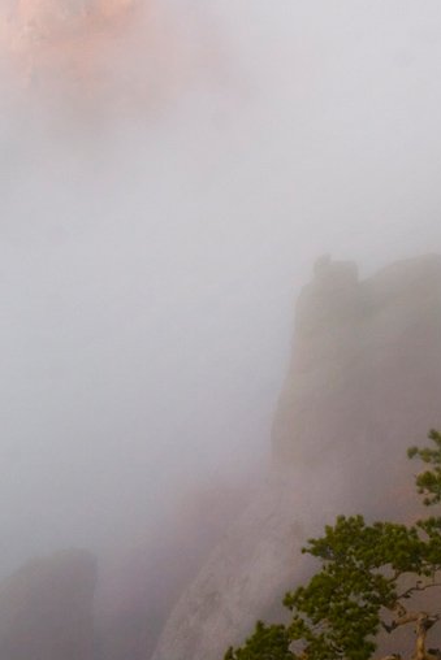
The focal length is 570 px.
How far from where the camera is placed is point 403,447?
1732 inches

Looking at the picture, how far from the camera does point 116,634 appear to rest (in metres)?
47.1

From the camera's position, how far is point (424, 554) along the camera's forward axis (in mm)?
13539

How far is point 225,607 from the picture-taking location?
126ft

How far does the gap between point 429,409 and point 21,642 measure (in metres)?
38.4

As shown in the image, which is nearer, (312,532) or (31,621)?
(312,532)

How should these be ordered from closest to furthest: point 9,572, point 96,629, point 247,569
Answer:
point 247,569, point 96,629, point 9,572

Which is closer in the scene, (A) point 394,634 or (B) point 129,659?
(A) point 394,634

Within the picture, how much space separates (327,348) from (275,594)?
924 inches

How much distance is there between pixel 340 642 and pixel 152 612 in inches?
1464

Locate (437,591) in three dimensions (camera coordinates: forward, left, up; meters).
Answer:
(30.83, -12.15, -14.57)

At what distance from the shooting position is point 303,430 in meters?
49.1

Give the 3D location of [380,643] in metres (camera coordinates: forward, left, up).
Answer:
(30.48, -8.78, -16.96)

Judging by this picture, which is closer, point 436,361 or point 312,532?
point 312,532

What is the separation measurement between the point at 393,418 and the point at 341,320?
39.7 ft

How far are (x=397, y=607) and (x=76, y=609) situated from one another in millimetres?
43972

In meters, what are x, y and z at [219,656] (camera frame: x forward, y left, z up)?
(35.70, -0.20, -19.94)

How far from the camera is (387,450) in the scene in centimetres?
4424

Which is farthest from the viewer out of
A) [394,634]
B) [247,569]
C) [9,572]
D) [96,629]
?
[9,572]

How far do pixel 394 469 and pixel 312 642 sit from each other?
30.7 meters

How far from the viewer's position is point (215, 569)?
137 ft

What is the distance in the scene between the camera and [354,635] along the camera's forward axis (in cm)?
1284

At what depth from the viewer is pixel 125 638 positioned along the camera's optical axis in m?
46.2
